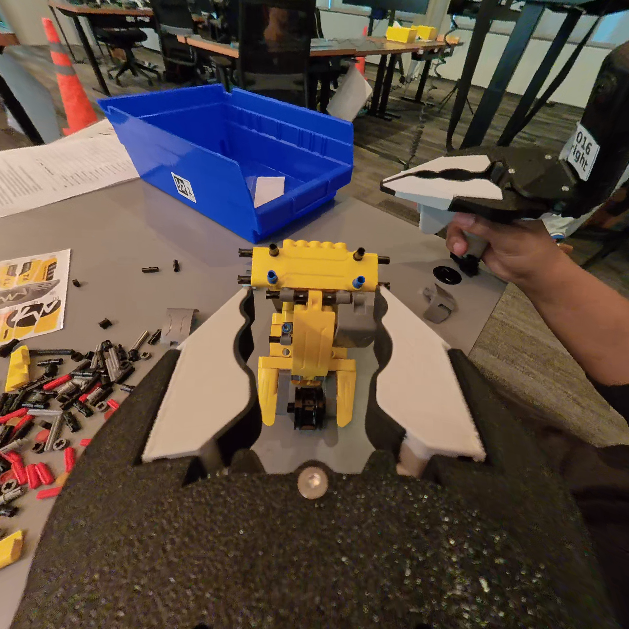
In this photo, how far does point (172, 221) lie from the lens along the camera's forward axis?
364 millimetres

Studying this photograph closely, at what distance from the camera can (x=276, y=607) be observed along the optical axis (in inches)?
1.50

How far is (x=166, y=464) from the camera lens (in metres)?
0.059

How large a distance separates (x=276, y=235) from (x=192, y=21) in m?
3.805

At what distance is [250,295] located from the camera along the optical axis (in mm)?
123

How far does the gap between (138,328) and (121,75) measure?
559.5 centimetres

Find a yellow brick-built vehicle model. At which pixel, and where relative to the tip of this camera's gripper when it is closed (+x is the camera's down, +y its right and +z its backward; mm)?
(311,343), offset (32, -2, -3)

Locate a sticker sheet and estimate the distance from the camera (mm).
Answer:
(30, 296), 263 mm

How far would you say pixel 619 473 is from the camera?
27.1 cm

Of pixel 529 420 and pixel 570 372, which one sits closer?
pixel 529 420

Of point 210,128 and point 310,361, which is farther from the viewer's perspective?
point 210,128

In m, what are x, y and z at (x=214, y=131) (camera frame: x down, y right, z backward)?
(-0.340, -0.185, -0.490)

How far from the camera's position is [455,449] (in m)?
0.062

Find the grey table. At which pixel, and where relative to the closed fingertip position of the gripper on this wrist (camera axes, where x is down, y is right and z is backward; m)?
(136, 231), offset (-0.093, -0.232, -0.191)

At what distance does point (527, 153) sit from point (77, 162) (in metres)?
0.642

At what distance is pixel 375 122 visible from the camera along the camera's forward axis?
129.93 inches

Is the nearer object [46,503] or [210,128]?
[46,503]

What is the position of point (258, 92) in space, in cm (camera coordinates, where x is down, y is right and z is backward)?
(-141.3, -35.4, -168.2)

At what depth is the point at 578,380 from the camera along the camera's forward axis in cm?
110.5

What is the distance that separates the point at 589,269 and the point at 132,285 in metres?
2.314

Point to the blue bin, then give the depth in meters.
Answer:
(163, 146), 0.322 meters
